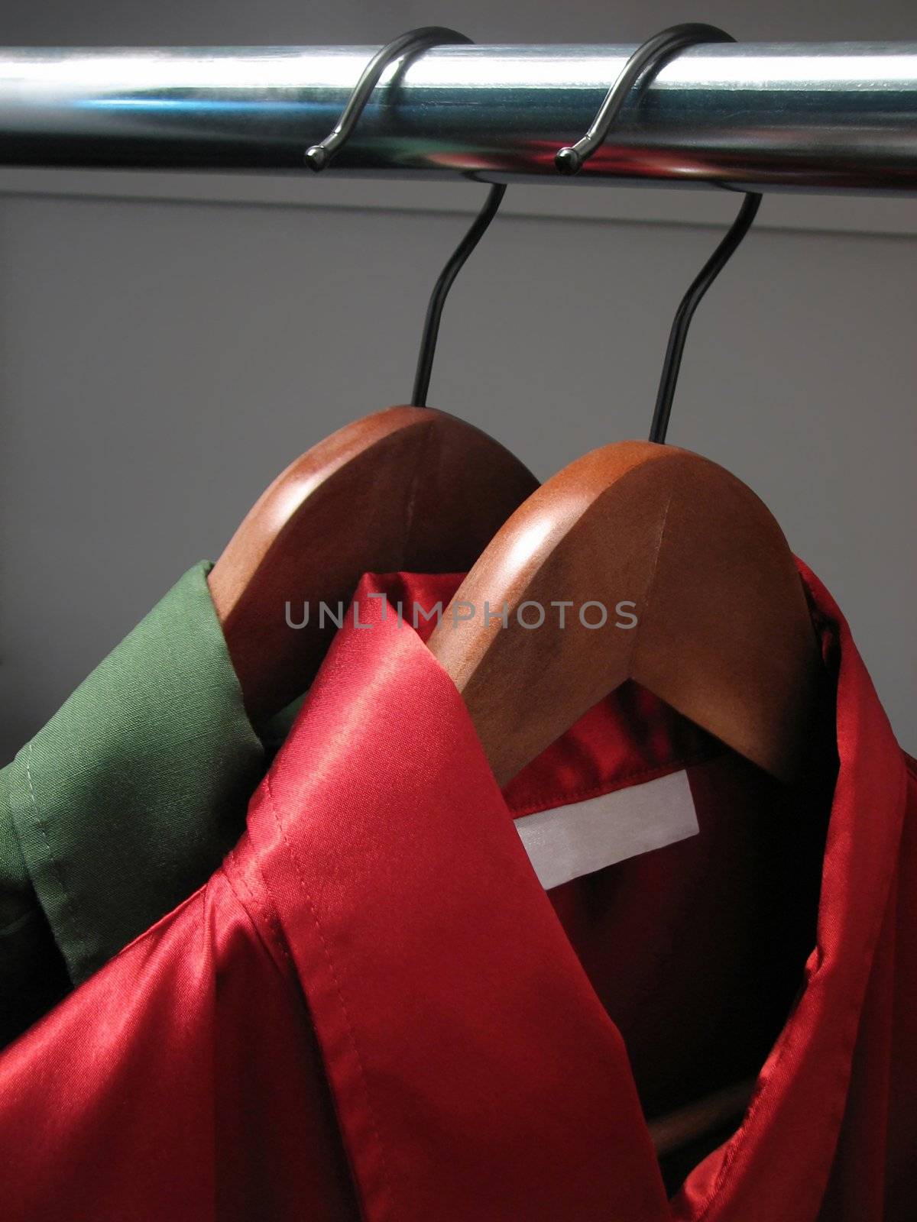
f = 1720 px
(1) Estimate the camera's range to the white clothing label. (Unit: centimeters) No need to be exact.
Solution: 48 centimetres
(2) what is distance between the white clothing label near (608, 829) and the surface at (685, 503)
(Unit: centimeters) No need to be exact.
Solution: 11 centimetres
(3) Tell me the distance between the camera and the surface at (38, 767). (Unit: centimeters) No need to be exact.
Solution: 41 centimetres
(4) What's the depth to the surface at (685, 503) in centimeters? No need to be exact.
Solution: 41 centimetres
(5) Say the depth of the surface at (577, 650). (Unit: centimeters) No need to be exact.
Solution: 41 centimetres
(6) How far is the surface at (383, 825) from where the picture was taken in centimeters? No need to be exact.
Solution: 38 centimetres
